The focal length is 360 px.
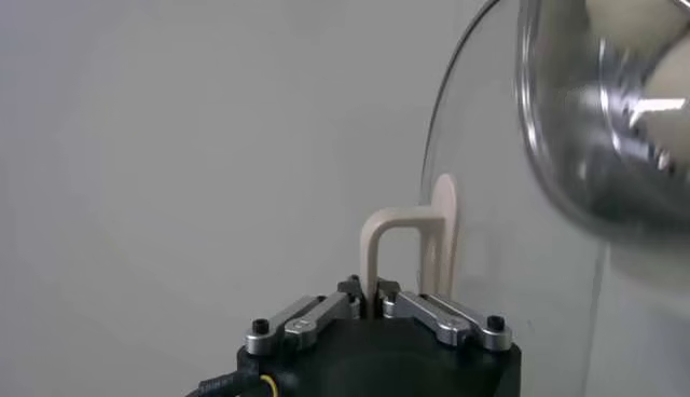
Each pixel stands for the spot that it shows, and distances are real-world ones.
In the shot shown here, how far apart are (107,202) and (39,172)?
126mm

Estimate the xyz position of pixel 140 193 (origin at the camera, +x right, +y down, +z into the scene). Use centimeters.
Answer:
(-35.0, -1.4, 59.3)

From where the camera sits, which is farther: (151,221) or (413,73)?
(151,221)

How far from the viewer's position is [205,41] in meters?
0.526

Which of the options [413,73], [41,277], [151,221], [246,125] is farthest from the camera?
[41,277]

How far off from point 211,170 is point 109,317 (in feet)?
1.161

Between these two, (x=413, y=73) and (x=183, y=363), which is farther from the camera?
(x=183, y=363)

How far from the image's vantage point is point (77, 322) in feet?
2.154

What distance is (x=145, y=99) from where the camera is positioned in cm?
55.6

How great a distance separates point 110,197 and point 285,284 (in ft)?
1.092

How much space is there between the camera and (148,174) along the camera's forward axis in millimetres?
584

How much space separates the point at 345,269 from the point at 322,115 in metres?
0.247

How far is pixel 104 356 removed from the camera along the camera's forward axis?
2.189 feet

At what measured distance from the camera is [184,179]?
22.80 inches

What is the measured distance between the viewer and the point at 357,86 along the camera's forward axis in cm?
51.7

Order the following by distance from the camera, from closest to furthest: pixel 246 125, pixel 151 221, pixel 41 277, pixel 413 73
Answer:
pixel 413 73 → pixel 246 125 → pixel 151 221 → pixel 41 277

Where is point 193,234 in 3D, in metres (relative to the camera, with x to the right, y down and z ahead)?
(-0.263, 0.055, 0.599)

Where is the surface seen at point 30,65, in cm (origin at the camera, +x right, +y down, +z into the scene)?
(-50.6, -21.7, 55.9)

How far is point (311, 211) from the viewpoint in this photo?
22.35 inches

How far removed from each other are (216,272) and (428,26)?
1.680ft

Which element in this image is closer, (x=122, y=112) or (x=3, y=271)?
(x=122, y=112)

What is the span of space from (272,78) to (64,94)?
347 mm

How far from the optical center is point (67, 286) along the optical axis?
2.109 ft
